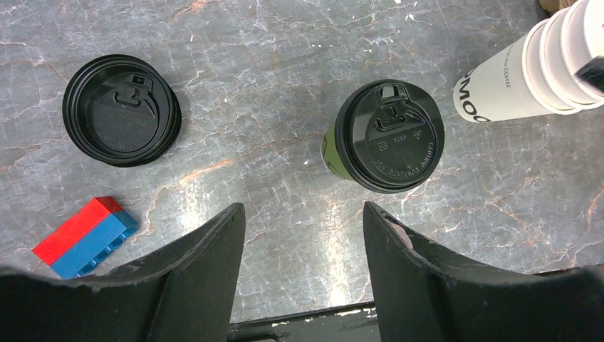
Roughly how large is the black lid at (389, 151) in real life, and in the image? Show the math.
Actual size ≈ 8.5 cm
Edge pixels: (389, 80), (389, 192)
Size in pixels = 192 − 80 = 112 px
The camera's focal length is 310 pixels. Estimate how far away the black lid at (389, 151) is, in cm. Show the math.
Depth = focal length × actual size / size in pixels = 310 × 8.5 / 112 = 23.5 cm
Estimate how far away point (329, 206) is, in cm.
34.1
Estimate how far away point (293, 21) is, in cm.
34.1
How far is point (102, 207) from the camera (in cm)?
26.4
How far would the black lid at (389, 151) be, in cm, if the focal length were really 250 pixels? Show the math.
Depth = focal length × actual size / size in pixels = 250 × 8.5 / 112 = 19.0 cm
